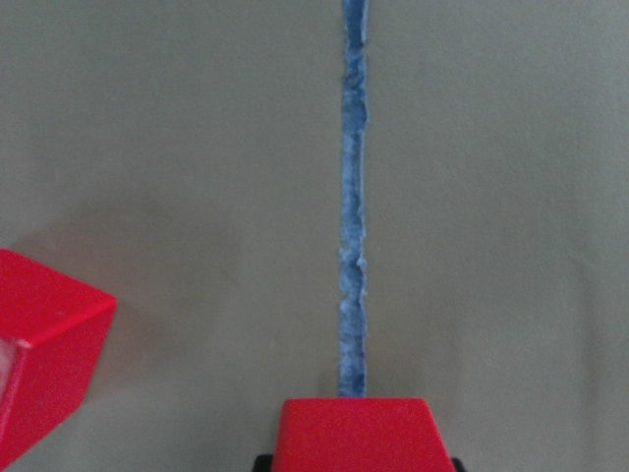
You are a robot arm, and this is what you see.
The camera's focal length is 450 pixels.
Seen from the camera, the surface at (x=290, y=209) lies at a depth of 16.4 cm.
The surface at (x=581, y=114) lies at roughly 15.1 cm from the camera.
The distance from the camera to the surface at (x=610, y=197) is 15.3 cm.
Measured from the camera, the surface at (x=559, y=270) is 15.8 cm away.
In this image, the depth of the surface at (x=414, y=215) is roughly 16.0 cm.
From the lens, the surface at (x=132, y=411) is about 17.9 cm away.
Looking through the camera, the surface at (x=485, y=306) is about 16.2 cm away.
